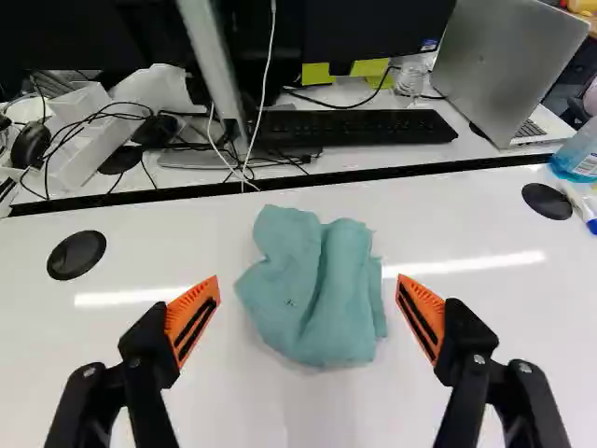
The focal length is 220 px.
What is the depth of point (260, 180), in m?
0.43
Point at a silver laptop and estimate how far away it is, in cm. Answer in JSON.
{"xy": [506, 49], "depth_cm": 40.9}
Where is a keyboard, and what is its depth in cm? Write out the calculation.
Location: (398, 126)
Edges: (258, 130), (447, 124)
Apparent span = sqrt((447 - 258)**2 + (130 - 124)**2) = 189 px
True span ~ 41.8 cm
Depth = focal length * true span / apparent span = 220 * 41.8 / 189 = 48.7 cm
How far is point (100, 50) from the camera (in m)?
0.34
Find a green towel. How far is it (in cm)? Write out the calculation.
Location: (312, 298)
Edges: (242, 276), (381, 301)
Apparent span = sqrt((381 - 242)**2 + (301 - 276)**2) = 141 px
True span ~ 19.5 cm
Depth = focal length * true span / apparent span = 220 * 19.5 / 141 = 30.4 cm
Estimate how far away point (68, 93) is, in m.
0.44
